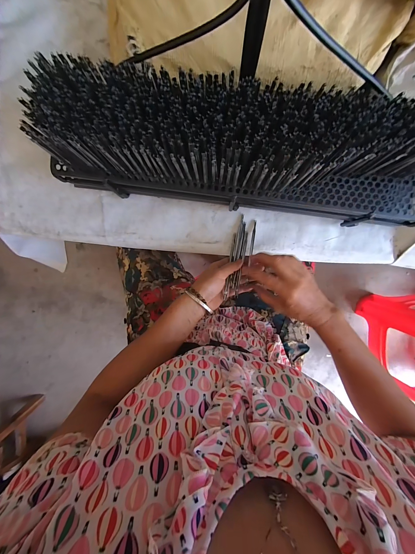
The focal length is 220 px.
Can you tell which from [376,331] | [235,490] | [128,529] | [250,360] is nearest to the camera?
[128,529]

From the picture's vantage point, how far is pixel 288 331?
471mm

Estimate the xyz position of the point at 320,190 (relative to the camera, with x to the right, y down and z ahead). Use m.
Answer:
(0.177, -0.134, 0.338)

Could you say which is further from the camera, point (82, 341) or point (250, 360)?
point (82, 341)

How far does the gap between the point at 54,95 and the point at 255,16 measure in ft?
0.831

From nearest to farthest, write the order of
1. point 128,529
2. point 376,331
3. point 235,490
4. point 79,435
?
point 128,529, point 235,490, point 79,435, point 376,331

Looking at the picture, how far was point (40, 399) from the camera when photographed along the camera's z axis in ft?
3.501

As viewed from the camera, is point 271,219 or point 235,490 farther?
point 271,219

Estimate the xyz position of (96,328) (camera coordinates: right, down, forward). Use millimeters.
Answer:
(-551, 253, 1073)

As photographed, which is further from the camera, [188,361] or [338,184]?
[338,184]

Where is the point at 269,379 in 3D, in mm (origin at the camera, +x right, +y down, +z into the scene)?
(78, 129, 275)

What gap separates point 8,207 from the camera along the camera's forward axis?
0.438 metres

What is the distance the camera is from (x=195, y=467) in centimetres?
16.9

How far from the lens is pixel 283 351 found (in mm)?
444

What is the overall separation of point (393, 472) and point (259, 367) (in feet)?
0.496

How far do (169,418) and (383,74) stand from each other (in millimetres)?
555

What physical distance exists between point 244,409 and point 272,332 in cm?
26.1

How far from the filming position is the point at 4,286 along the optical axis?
108.7 centimetres

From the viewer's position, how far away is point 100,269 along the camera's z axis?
41.84 inches

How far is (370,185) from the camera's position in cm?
33.5

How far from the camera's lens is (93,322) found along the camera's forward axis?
1.076 meters

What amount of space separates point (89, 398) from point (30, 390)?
1103 mm

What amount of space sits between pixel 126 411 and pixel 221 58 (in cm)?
48.5
